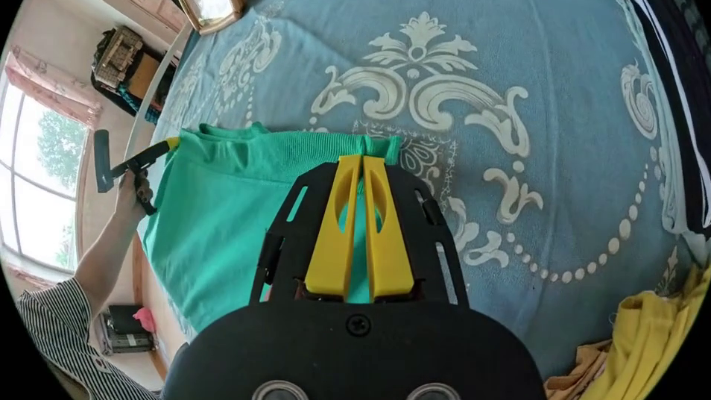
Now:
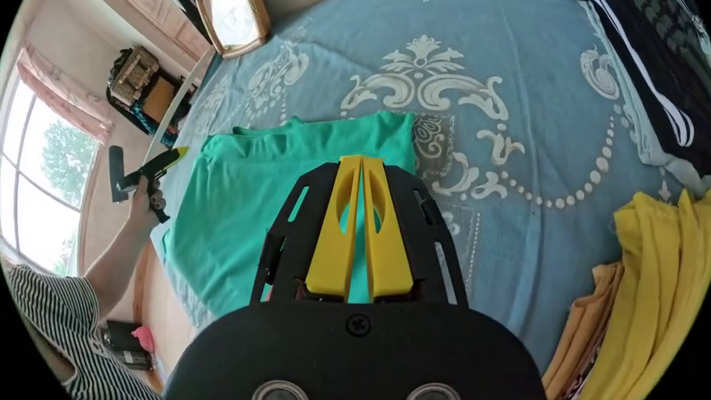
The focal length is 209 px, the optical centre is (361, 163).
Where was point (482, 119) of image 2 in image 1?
[494, 152]
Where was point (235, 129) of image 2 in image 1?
[202, 126]
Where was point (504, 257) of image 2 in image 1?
hidden
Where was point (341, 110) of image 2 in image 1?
[311, 115]
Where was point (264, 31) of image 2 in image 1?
[239, 4]
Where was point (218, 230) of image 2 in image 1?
[189, 245]
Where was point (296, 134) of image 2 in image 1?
[257, 146]
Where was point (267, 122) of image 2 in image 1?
[233, 119]
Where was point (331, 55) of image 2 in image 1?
[305, 37]
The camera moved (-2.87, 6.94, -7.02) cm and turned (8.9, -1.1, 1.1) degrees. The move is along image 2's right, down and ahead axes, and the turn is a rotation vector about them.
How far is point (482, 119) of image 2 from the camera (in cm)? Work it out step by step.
Match in image 1: (494, 152)
Lens distortion: too large to triangulate
Estimated depth ~ 23.8 cm
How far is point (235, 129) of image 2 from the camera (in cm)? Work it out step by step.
Match in image 1: (202, 126)
Lens distortion: too large to triangulate
Estimated depth ~ 45.0 cm
